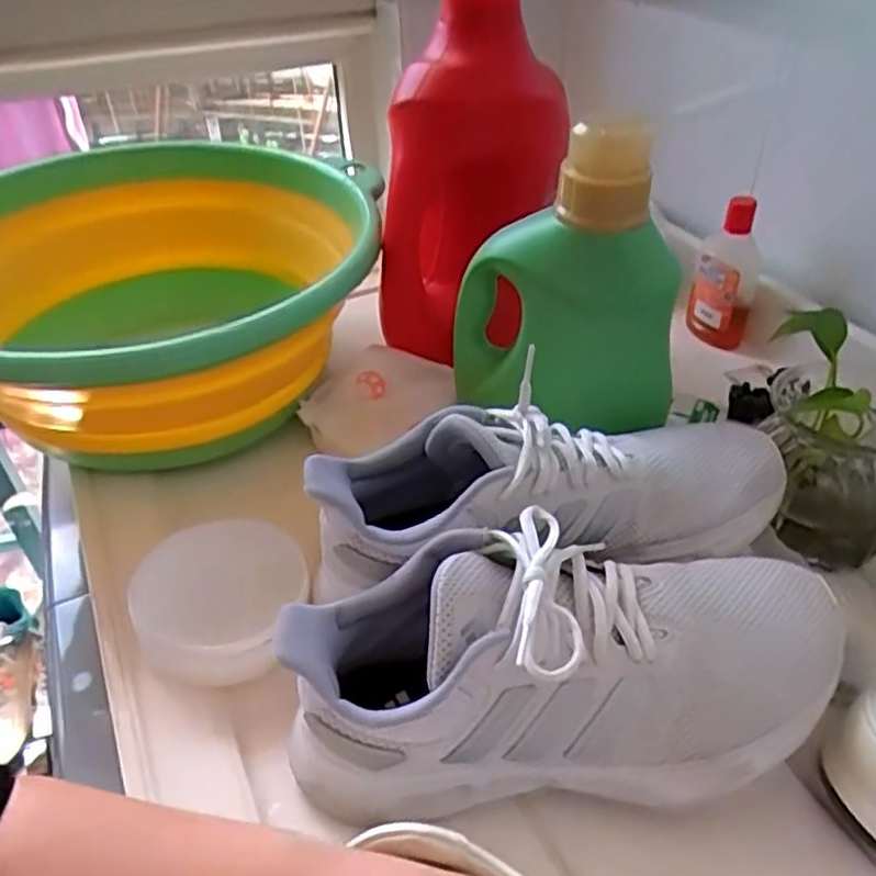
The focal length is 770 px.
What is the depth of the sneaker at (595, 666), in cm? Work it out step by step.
Edges: (277, 659), (845, 626)
True size across the line of sight ≈ 27.3 cm
Size in pixels = √((845 − 277)² + (659 − 626)²) = 569 px
Distance from the camera = focal length × true size ÷ size in pixels = 770 × 27.3 ÷ 569 = 36.9 cm
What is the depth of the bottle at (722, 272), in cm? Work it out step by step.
Edges: (746, 194), (710, 346)
True size across the line of sight ≈ 13.7 cm
Size in pixels = √((746 − 710)² + (346 − 194)²) = 156 px
Distance from the camera = focal length × true size ÷ size in pixels = 770 × 13.7 ÷ 156 = 67.6 cm
